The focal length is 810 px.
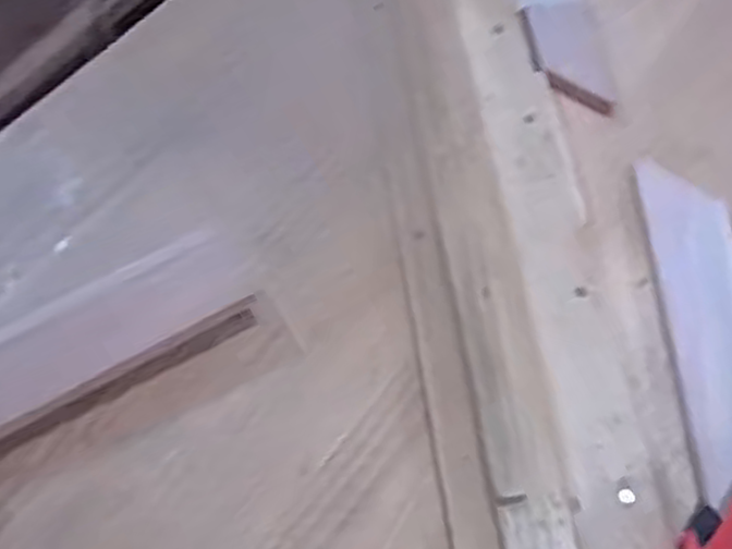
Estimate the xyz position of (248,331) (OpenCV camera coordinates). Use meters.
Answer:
(-0.078, 0.042, 0.593)

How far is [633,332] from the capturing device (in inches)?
21.19

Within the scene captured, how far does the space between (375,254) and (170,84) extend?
25.9 cm

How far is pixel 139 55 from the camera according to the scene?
77.1 cm

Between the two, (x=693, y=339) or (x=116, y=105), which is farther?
(x=116, y=105)

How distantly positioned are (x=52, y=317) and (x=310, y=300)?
16.3 cm

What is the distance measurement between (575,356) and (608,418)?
48 mm

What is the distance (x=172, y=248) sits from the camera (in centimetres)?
59.9

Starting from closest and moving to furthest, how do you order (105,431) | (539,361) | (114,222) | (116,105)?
(539,361), (105,431), (114,222), (116,105)

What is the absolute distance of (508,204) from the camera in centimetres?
58.9

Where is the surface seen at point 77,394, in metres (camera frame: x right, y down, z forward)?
(-0.180, 0.080, 0.564)

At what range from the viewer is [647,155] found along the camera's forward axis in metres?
0.634

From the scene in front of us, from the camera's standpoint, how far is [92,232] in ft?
2.165

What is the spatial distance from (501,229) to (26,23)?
783 mm

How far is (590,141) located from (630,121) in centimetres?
4.4

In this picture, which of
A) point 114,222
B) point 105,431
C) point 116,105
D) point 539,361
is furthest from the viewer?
point 116,105

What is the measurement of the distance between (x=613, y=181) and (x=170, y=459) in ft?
1.248

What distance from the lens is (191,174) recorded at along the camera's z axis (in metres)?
0.673

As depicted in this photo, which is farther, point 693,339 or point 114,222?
point 114,222

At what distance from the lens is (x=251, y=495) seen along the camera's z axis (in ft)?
1.743

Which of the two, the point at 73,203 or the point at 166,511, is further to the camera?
the point at 73,203

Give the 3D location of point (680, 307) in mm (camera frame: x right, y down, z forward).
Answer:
(225, 22, 549)

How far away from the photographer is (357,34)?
72.7 centimetres
